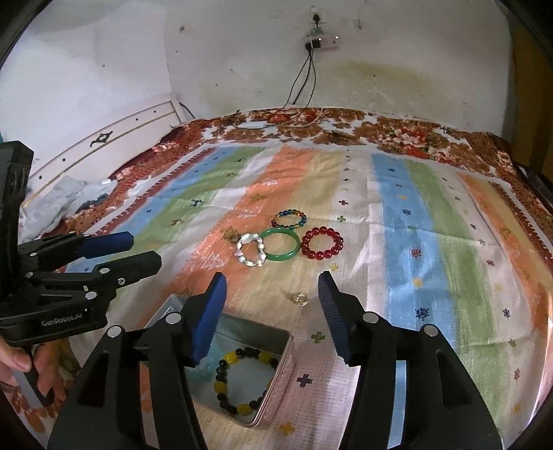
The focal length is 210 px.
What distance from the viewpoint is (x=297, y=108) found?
97.6cm

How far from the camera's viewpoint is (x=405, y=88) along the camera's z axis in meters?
0.724

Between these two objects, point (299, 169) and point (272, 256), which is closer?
point (272, 256)

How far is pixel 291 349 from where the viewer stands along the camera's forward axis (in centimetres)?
16.1

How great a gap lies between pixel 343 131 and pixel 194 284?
81.8 centimetres

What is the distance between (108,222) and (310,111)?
988 mm

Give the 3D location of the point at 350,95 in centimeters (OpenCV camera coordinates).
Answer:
(36.9, -65.0, 85.6)

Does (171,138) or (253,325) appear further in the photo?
(171,138)

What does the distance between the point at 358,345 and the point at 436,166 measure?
2.519ft

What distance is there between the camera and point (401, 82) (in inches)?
28.05

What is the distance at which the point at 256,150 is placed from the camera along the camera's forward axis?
2.415ft

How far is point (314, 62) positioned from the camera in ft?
2.632

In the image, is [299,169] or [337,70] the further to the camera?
[337,70]

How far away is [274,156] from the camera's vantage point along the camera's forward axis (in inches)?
26.07

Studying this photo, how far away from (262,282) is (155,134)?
3.813 ft

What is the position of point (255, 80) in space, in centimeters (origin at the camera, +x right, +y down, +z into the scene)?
(-10.9, -79.1, 94.7)

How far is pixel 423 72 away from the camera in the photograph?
62.5cm
